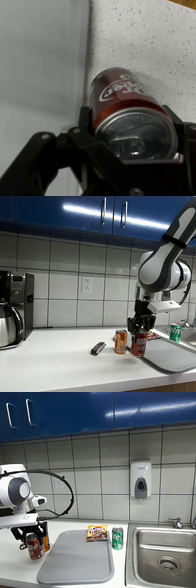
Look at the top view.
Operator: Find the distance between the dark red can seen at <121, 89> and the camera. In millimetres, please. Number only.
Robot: 149
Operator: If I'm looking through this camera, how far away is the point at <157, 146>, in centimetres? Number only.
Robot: 13.8
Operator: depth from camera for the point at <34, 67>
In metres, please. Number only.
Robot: 0.243
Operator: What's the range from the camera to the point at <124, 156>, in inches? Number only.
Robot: 5.5
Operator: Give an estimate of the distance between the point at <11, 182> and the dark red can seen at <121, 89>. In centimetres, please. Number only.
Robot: 9.5
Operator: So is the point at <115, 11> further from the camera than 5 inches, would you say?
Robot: Yes
